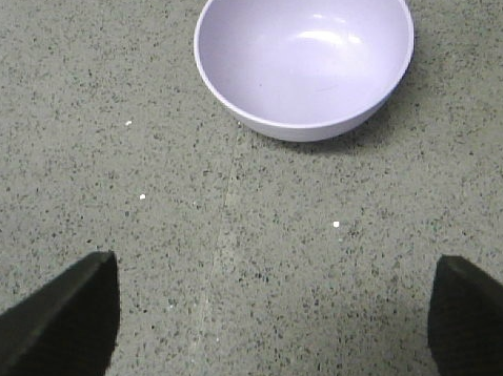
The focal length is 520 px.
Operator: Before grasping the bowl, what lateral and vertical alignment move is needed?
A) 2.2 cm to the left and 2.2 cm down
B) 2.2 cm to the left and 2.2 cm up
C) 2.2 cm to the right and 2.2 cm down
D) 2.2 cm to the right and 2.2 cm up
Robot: D) 2.2 cm to the right and 2.2 cm up
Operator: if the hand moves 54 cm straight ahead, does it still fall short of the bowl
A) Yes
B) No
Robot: B) No
